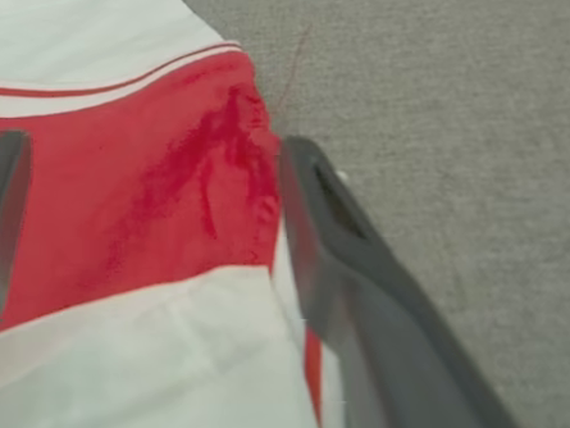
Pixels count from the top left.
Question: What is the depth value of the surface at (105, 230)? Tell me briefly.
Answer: Somewhere near 0.15 m.

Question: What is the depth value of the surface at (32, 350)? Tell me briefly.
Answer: Somewhere near 0.14 m.

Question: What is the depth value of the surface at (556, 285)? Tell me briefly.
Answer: Somewhere near 0.15 m.

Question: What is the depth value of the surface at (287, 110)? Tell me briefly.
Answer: Somewhere near 0.19 m.

